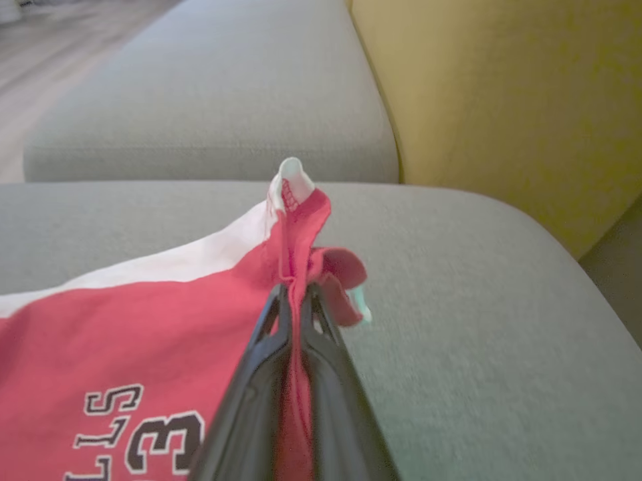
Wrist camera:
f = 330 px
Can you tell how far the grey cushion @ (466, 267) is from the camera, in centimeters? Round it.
28cm

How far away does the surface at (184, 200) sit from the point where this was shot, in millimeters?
314mm

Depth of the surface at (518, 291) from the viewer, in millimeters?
265mm

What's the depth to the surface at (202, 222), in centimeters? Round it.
29cm

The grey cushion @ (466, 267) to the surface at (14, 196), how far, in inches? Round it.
18in

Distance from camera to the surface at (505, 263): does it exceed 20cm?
Yep

